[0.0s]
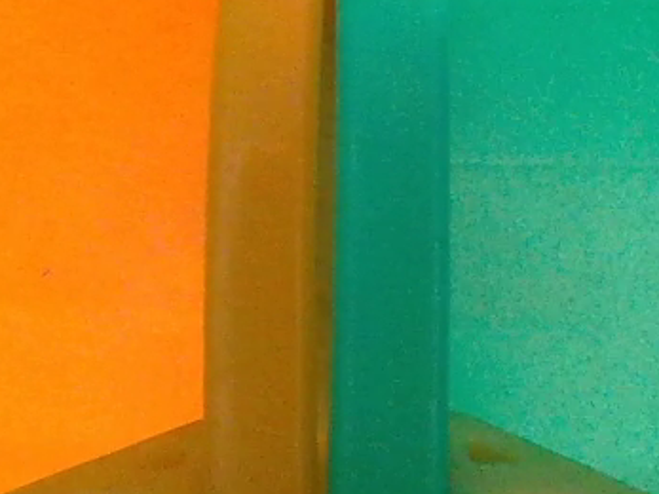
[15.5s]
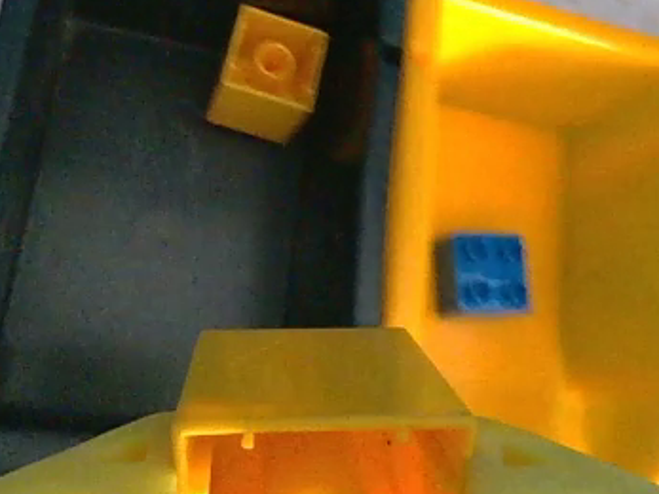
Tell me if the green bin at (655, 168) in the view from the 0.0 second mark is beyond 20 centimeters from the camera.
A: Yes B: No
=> B: No
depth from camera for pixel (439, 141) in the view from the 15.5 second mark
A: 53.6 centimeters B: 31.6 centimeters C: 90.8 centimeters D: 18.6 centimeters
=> B: 31.6 centimeters
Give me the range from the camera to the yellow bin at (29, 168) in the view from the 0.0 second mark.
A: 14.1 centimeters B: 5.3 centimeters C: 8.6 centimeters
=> A: 14.1 centimeters
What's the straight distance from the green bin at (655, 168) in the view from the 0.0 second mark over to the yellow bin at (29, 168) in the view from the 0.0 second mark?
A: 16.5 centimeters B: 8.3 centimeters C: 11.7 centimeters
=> C: 11.7 centimeters
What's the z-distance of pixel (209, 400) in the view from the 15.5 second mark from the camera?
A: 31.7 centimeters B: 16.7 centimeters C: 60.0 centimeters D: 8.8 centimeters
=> D: 8.8 centimeters
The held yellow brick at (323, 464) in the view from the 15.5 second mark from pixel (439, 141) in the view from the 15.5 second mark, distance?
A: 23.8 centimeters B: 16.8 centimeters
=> A: 23.8 centimeters
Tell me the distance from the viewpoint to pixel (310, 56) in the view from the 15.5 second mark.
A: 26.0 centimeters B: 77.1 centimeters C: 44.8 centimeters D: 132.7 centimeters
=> A: 26.0 centimeters
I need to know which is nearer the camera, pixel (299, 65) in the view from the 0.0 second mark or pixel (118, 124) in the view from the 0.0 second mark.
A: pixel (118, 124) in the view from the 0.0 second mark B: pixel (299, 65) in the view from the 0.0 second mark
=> B: pixel (299, 65) in the view from the 0.0 second mark
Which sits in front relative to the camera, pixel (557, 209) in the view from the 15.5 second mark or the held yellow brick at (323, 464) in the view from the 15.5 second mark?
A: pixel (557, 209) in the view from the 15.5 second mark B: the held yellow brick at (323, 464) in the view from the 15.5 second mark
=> B: the held yellow brick at (323, 464) in the view from the 15.5 second mark
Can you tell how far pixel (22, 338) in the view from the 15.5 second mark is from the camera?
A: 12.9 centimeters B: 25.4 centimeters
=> B: 25.4 centimeters
